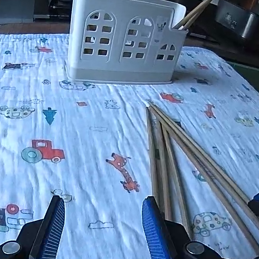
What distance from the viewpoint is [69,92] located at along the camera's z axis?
340 mm

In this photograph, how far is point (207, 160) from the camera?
0.289 meters

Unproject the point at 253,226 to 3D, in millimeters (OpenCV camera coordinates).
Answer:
(145, 107, 230)

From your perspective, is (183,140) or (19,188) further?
(183,140)

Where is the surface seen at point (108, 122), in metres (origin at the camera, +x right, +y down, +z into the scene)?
(-0.027, -0.009, 0.303)

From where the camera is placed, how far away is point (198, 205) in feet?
0.775

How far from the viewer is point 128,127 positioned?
0.999 feet

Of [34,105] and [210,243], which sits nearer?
[210,243]

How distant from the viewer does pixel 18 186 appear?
0.661 feet

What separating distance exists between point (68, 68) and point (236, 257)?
36.0 cm

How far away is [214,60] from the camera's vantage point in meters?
0.638

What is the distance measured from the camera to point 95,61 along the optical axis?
0.357 metres

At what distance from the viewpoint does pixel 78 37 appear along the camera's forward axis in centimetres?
32.4

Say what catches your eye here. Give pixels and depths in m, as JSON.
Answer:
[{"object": "white utensil holder", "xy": [126, 41], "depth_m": 0.347}]

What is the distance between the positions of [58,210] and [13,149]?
160 mm

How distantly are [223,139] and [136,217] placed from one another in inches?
7.84

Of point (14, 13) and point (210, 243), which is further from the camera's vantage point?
point (14, 13)

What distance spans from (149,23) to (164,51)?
0.203 ft
